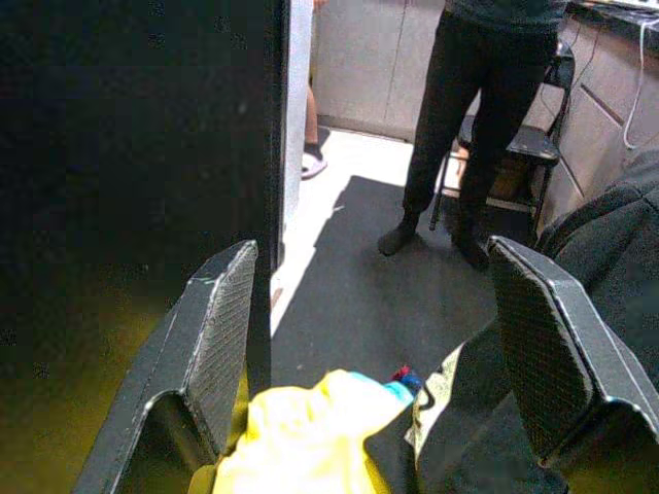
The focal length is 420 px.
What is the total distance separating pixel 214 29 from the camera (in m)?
0.236

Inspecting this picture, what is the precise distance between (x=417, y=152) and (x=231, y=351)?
52.95 inches

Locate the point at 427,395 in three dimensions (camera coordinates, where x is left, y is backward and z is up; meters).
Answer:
(-0.088, -0.385, -0.135)

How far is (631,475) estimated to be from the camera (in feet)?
0.211

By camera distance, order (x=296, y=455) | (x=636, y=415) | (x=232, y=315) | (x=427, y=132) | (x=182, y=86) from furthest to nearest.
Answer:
(x=427, y=132)
(x=296, y=455)
(x=182, y=86)
(x=232, y=315)
(x=636, y=415)

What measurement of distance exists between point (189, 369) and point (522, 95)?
4.417 ft

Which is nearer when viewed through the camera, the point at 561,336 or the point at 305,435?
the point at 561,336

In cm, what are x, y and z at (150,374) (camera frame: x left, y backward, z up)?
(3.0, -6.9, -2.1)

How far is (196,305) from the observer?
3.15 inches

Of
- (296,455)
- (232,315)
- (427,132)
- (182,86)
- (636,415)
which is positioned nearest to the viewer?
(636,415)

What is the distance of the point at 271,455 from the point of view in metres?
0.387

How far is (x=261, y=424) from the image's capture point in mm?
418

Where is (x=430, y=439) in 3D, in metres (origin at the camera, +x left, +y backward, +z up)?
(-0.082, -0.347, -0.159)

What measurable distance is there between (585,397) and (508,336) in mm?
31

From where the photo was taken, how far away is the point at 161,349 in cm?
7.2

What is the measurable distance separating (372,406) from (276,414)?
0.096 m

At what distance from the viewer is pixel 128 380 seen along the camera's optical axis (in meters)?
0.068

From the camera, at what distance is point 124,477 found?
0.193 feet

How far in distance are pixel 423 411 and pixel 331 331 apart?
810 millimetres

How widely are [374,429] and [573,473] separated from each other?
1.123 feet

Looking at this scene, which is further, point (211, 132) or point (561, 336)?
point (211, 132)

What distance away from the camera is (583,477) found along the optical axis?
72 mm

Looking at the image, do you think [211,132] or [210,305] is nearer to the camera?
[210,305]
